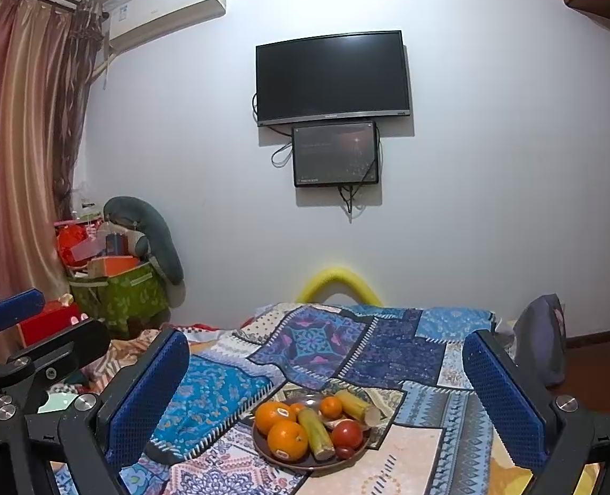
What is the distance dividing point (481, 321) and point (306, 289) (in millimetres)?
1025

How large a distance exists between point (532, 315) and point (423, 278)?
0.602 meters

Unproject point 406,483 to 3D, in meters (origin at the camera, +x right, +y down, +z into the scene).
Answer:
(0.135, 0.329, 0.353)

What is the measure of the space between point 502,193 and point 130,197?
1972 mm

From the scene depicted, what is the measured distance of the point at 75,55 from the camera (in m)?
1.482

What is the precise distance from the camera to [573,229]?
50.86 inches

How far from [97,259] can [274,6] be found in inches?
63.41

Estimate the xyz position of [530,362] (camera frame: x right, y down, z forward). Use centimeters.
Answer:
(103.3, 54.2, 118.7)

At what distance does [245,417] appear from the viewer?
1.735ft

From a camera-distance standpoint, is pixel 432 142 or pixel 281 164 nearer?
pixel 432 142

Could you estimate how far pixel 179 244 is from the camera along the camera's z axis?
5.877 feet

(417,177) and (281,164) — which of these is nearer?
(417,177)

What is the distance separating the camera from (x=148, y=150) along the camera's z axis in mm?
1736

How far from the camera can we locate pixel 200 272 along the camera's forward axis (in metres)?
1.796

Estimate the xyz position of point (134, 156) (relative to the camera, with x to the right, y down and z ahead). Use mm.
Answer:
(-1054, -551, 1765)

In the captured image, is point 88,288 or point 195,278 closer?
point 88,288

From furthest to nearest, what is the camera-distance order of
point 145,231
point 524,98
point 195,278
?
point 195,278 → point 145,231 → point 524,98

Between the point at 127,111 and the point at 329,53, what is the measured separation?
1.297m

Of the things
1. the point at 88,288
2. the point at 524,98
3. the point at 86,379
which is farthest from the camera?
the point at 88,288

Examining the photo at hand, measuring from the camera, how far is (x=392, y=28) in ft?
4.342

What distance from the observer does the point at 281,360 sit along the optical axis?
682 millimetres

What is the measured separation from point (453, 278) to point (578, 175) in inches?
35.31

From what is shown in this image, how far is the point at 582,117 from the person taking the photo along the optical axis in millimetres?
1160
